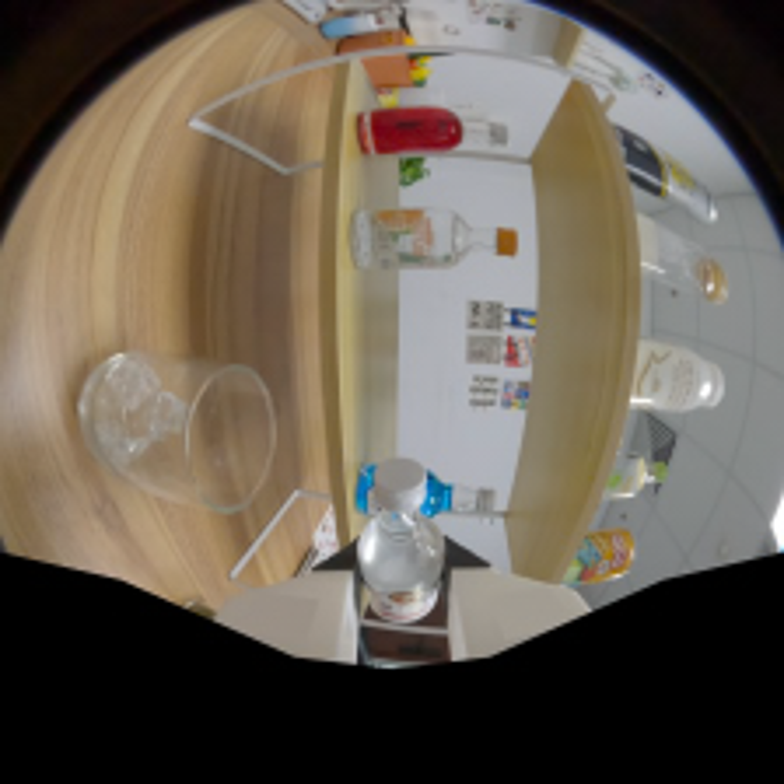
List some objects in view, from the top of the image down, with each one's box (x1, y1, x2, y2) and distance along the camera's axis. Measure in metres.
wooden shelf: [318, 63, 399, 546]; 0.190 m
wooden shelf: [508, 84, 640, 581]; 0.169 m
clear glass cup: [77, 350, 276, 514]; 0.085 m
blue bottle: [357, 466, 494, 518]; 0.205 m

